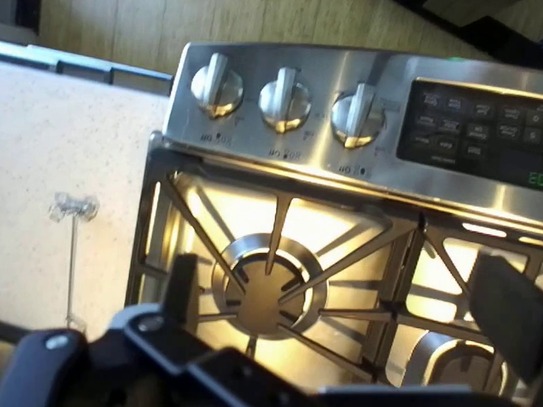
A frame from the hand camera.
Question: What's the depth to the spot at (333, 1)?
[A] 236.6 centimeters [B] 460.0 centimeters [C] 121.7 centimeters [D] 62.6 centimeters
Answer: [C]

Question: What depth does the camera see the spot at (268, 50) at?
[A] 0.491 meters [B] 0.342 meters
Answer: [A]

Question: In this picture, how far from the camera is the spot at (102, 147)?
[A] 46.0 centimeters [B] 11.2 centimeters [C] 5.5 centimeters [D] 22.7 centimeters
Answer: [A]

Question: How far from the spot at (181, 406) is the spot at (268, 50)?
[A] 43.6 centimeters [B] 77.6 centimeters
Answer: [A]

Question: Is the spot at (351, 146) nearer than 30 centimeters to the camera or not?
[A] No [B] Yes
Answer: [A]

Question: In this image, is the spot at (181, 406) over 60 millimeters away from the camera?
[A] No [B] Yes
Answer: [B]

